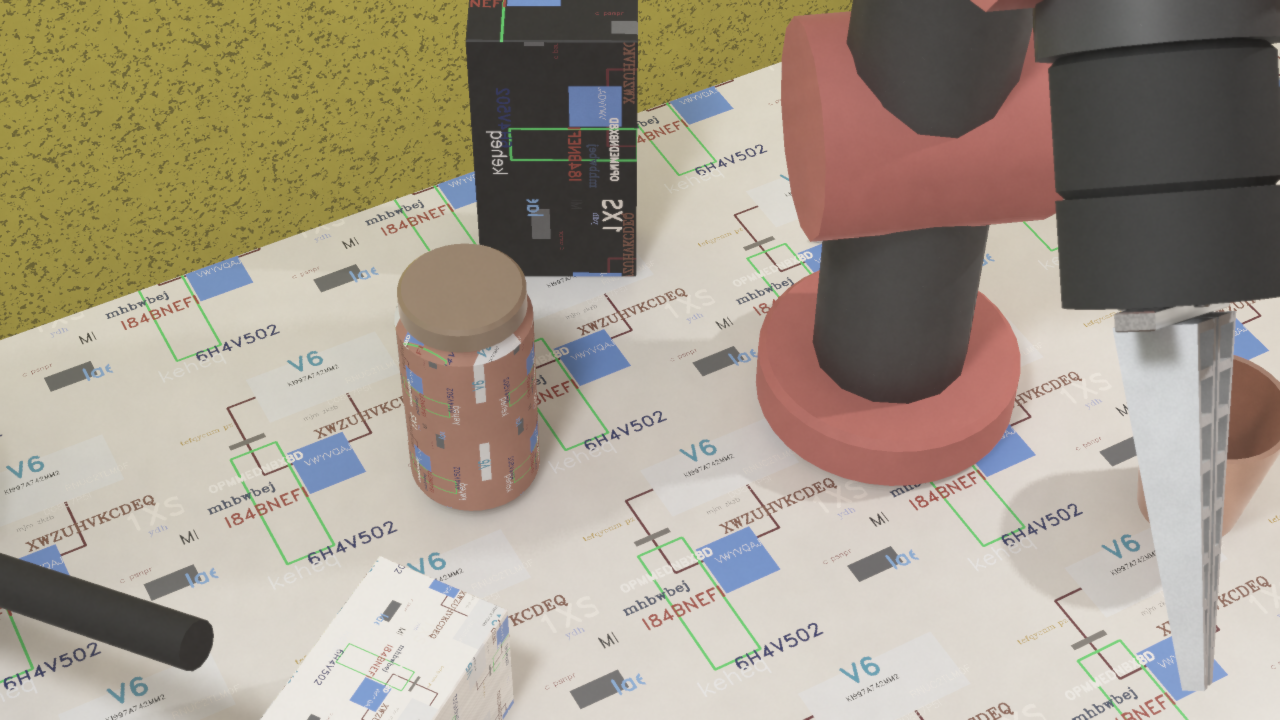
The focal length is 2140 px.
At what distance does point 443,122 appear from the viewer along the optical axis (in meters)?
1.71

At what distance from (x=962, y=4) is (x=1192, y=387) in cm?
26.8

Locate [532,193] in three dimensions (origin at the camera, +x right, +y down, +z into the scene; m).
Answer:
(-0.058, -0.090, 1.153)

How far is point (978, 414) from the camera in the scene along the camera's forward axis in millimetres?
1088

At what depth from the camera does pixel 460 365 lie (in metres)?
1.00

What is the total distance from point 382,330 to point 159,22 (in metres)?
0.45

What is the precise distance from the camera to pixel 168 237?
1650 millimetres

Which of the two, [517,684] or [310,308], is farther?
[310,308]

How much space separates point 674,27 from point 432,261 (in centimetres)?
79.6

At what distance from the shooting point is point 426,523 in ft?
3.55

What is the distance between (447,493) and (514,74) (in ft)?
0.71

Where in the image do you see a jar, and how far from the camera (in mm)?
(468, 376), 1006 mm

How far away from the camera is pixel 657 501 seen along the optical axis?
1.09m

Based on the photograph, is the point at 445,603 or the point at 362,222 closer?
the point at 445,603

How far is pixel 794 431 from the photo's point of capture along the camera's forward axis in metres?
1.10

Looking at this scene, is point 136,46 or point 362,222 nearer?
point 362,222

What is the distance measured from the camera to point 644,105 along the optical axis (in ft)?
5.96

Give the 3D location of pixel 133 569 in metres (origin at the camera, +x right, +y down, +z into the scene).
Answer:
(-0.252, 0.104, 1.061)
